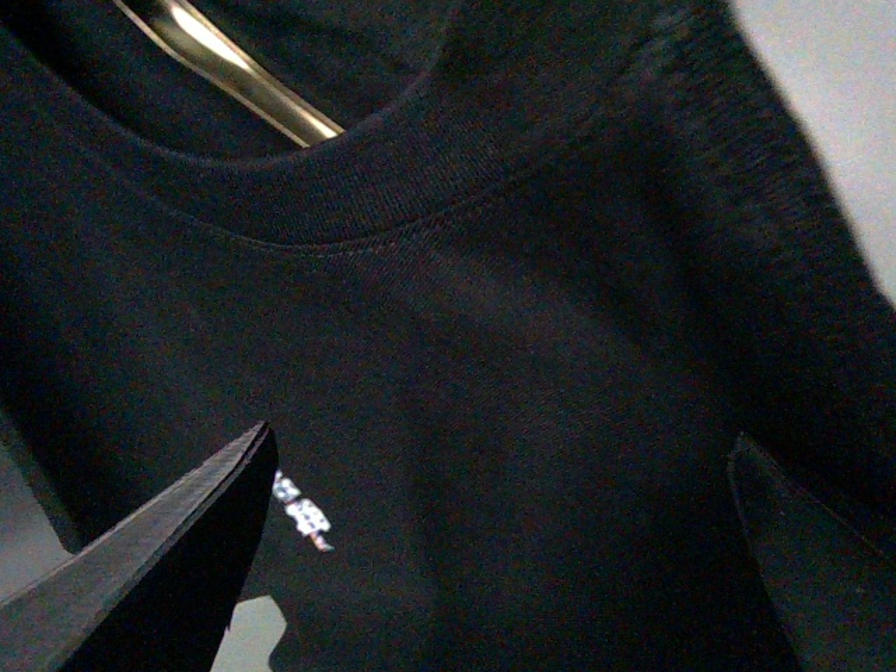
Find: distance between gripper tips and the black T-shirt at pixel column 534, row 350. (in inches)
0.9
